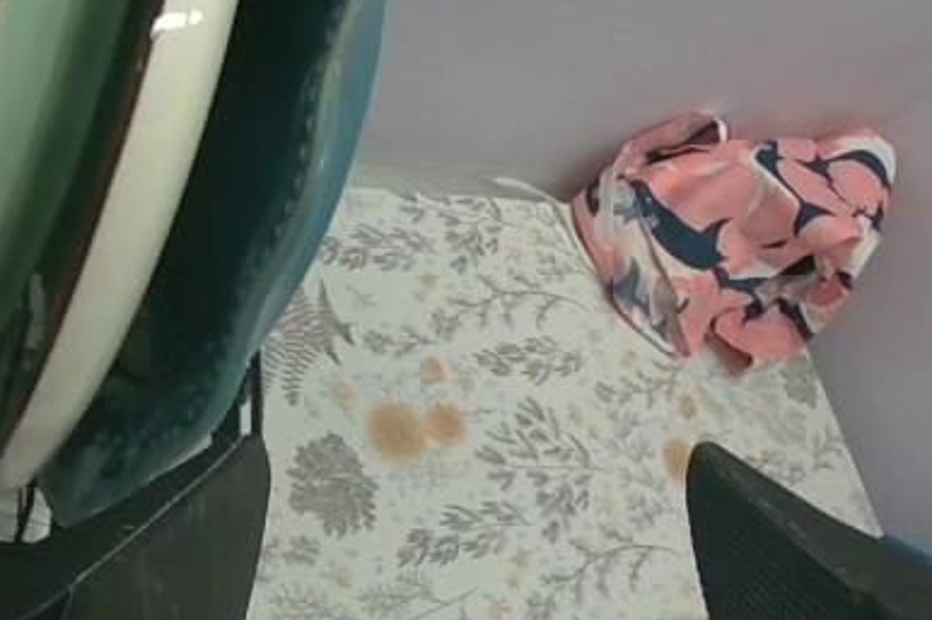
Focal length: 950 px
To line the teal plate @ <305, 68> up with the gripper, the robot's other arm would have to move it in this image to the right.
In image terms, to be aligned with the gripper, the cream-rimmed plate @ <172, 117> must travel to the right.
